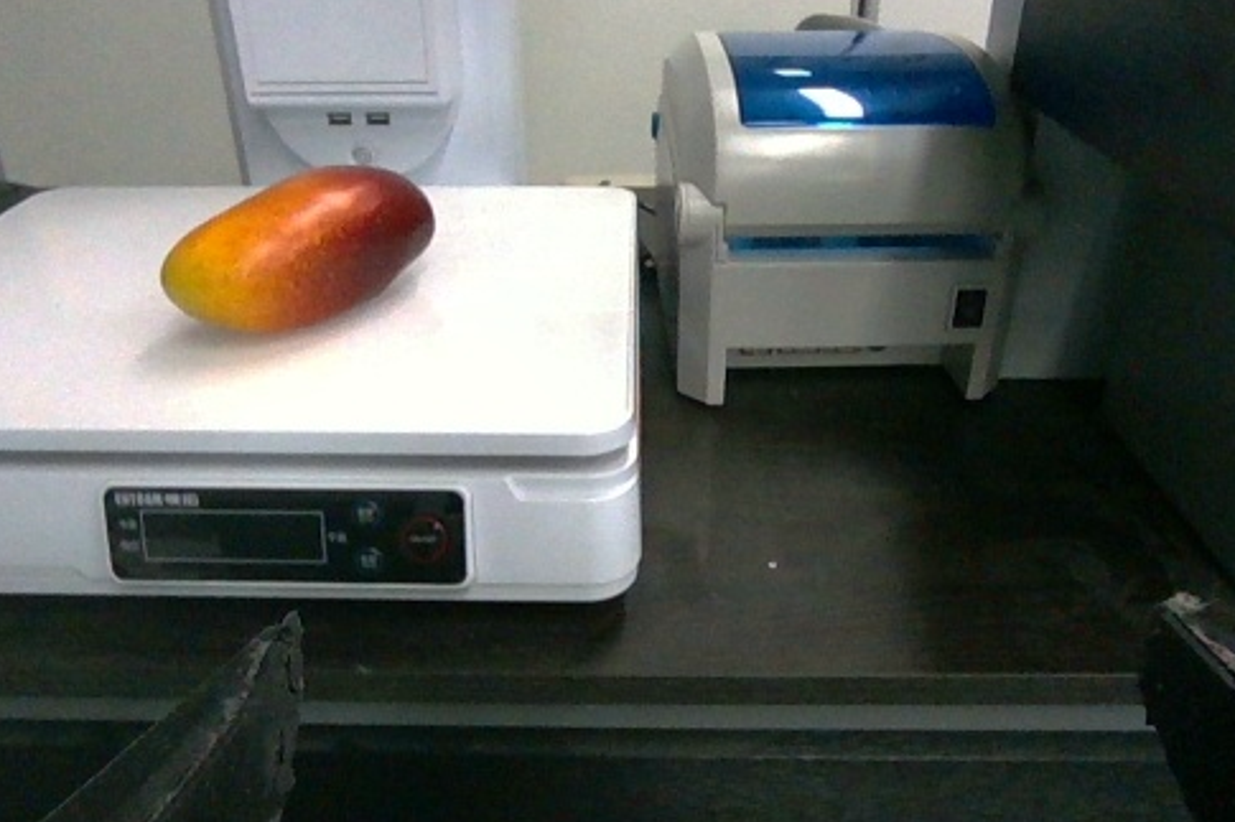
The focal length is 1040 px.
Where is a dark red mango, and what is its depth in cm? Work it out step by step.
Location: (296, 248)
Endpoints: (175, 305), (428, 199)
Size in pixels = sqrt((428 - 175)^2 + (305 - 199)^2) = 274 px
True size: about 11.7 cm
Depth = focal length * true size / size in pixels = 1040 * 11.7 / 274 = 44.4 cm
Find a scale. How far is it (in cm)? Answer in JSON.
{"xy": [90, 362], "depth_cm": 40.9}
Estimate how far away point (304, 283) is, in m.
0.410
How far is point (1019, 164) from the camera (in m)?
0.500
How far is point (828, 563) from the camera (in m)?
0.441
